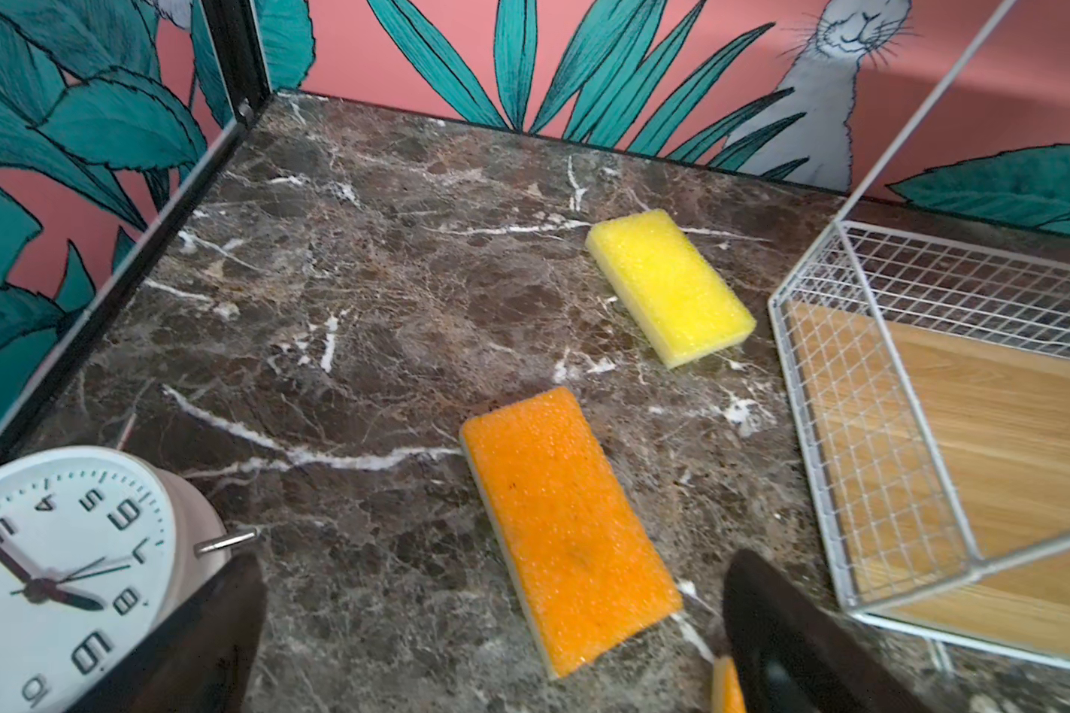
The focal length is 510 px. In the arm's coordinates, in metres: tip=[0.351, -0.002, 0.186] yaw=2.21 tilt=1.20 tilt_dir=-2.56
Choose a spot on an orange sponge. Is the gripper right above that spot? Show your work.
Orange sponge: at (586, 568)
Spot straight below the gripper: (437, 690)
Error right in the picture ≈ 0.066 m
Error up in the picture ≈ 0.042 m
Picture right, in the arm's axes = (cos(yaw), sin(yaw)) = (cos(2.21), sin(2.21)) = (-0.597, 0.803)
Picture up, in the arm's axes = (-sin(yaw), cos(yaw)) = (-0.803, -0.597)
Move = error right * picture right + error up * picture up = 0.066 * (-0.597, 0.803) + 0.042 * (-0.803, -0.597) = (-0.073, 0.028) m
New position = tip + move = (0.351, -0.002) + (-0.073, 0.028) = (0.278, 0.026) m
Length of the move = sqrt((-0.073)^2 + 0.028^2) = 0.078 m
Lined up (within 0.02 m)? 0.078 >= 0.02, so no
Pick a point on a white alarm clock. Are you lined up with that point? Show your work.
White alarm clock: at (34, 577)
Spot straight below the gripper: (437, 690)
Error right in the picture ≈ -0.158 m
Error up in the picture ≈ 0.026 m
Picture right, in the arm's axes = (cos(yaw), sin(yaw)) = (cos(2.21), sin(2.21)) = (-0.597, 0.803)
Picture up, in the arm's axes = (-sin(yaw), cos(yaw)) = (-0.803, -0.597)
Move = error right * picture right + error up * picture up = -0.158 * (-0.597, 0.803) + 0.026 * (-0.803, -0.597) = (0.073, -0.142) m
New position = tip + move = (0.351, -0.002) + (0.073, -0.142) = (0.424, -0.144) m
Length of the move = sqrt(0.073^2 + (-0.142)^2) = 0.160 m
Lined up (within 0.02 m)? 0.160 >= 0.02, so no
